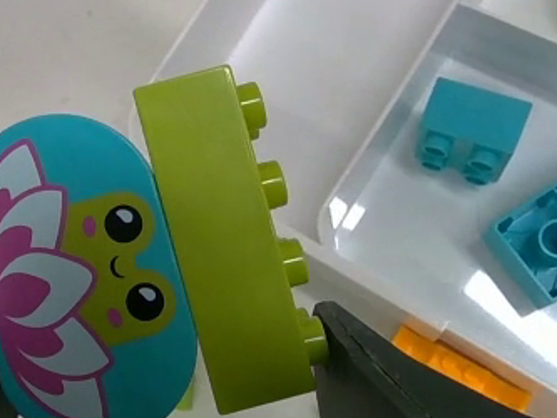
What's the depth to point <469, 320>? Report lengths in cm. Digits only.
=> 24.3
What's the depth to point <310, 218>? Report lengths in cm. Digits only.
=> 26.5
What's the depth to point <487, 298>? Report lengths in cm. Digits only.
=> 24.4
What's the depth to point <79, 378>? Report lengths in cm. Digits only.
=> 11.7
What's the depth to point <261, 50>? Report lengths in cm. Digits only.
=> 28.8
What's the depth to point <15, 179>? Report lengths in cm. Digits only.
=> 11.7
